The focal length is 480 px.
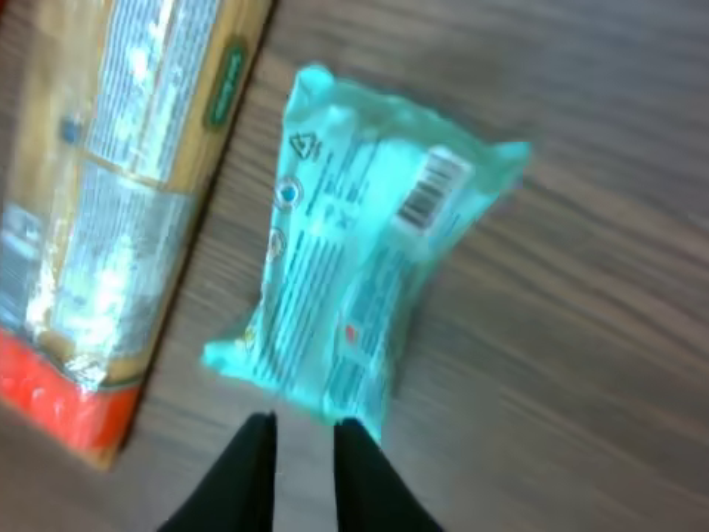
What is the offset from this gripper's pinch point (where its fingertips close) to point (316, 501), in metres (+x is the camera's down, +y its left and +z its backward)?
(0.080, 0.009, -0.137)

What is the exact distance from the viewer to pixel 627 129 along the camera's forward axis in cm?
16.2

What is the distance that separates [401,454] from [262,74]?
16.9cm

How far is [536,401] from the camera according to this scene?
0.194 metres

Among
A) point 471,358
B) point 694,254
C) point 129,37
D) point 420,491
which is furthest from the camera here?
point 420,491

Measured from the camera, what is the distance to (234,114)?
179mm

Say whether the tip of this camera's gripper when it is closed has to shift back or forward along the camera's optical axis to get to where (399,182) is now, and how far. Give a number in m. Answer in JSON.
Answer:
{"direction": "forward", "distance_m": 0.062}

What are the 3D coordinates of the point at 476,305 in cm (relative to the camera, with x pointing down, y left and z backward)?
(1.5, -4.6, -18.8)

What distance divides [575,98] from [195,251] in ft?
0.511

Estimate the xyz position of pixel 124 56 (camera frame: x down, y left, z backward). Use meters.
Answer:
(-0.070, 0.076, -0.151)

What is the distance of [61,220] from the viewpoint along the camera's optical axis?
0.177m

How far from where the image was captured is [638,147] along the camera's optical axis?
163 millimetres

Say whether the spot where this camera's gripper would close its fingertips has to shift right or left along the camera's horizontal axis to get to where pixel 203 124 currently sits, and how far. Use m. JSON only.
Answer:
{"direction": "left", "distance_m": 0.044}

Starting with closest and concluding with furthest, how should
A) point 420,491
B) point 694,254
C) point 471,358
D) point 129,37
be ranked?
point 129,37
point 694,254
point 471,358
point 420,491

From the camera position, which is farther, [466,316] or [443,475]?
[443,475]

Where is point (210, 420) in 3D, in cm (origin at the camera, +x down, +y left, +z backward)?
(7.6, 7.1, -23.1)

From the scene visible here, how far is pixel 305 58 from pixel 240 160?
47 millimetres

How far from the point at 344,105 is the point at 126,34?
75 millimetres

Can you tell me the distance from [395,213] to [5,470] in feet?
0.980

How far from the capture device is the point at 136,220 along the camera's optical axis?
17.3 cm

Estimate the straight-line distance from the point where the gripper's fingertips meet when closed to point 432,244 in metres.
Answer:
0.084

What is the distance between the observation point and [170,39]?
14.9 cm

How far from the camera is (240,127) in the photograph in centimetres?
18.7

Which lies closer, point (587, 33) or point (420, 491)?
point (587, 33)

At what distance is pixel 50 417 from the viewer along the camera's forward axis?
0.212m

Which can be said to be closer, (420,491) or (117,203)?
(117,203)

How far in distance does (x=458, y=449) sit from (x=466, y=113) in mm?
136
